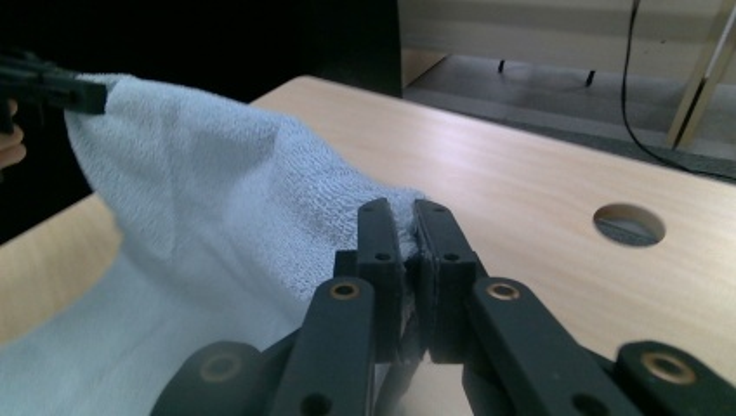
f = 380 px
Which of these is closer to the viewer: pixel column 485, row 106 or pixel column 700, row 345?
pixel column 700, row 345

Who's closer to the camera, pixel column 464, row 295 or pixel column 610, row 174?
pixel column 464, row 295

Estimate the camera's range to pixel column 533, row 207.
13.2 in

From where this photo was taken, how far away is pixel column 129, row 283?
13.6 in

Say the depth of pixel column 622, row 162.
14.0 in

